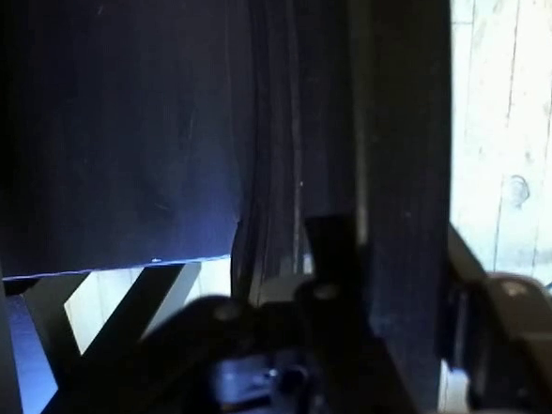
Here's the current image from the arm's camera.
Could you tell me how far apart the spot at pixel (42, 316) and the spot at pixel (218, 116) really are? -> Taking depth into account, the spot at pixel (42, 316) and the spot at pixel (218, 116) are 316 mm apart.
Say the depth of the spot at pixel (218, 116). -> The z-distance from the camera to the spot at pixel (218, 116) is 685 mm.
Give me the depth of the spot at pixel (42, 316). -> The z-distance from the camera to the spot at pixel (42, 316) is 783 mm.
Say the depth of the spot at pixel (163, 255). -> The distance between the camera and the spot at pixel (163, 255) comes out to 744 mm.
